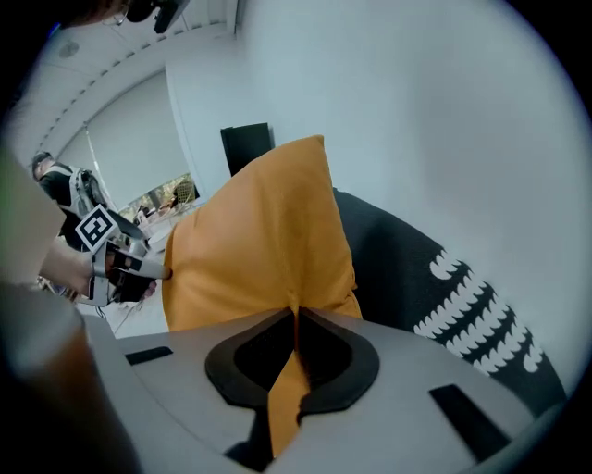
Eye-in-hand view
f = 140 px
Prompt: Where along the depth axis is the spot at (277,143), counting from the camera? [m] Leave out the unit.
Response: 0.922

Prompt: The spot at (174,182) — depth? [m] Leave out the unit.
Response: 1.496

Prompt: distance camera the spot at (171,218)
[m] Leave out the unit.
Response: 1.525

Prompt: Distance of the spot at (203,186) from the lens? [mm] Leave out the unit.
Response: 1619

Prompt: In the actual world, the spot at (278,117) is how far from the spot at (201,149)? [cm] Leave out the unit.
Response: 133.0

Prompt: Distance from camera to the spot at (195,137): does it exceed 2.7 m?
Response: Nope

